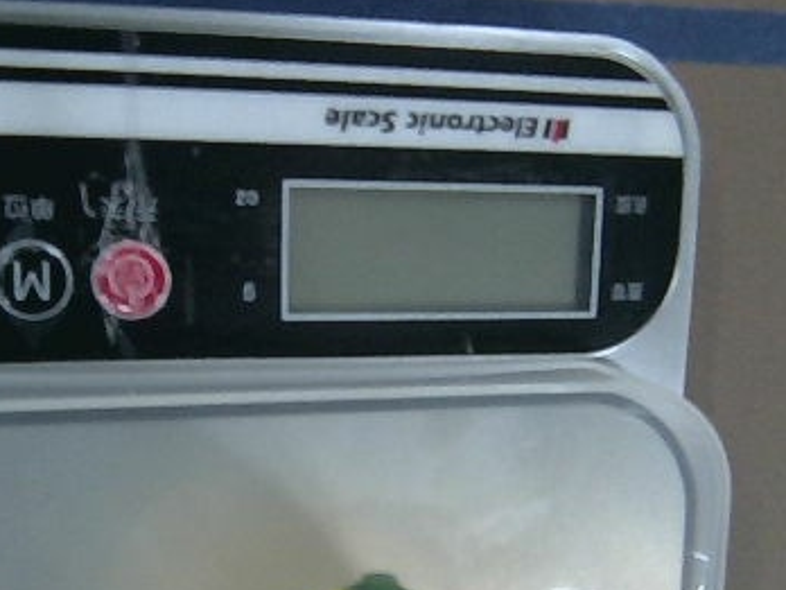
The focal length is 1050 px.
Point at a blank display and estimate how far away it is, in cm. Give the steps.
Location: (439, 254)
Edges: (283, 249), (597, 249)
Size in the image = 597 - 283 = 314 px
Physical size ≈ 5.6 cm
Depth = focal length × physical size / size in the image = 1050 × 5.6 / 314 = 18.7 cm
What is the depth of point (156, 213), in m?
0.166
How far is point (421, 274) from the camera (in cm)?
17.8
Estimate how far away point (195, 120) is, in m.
0.165
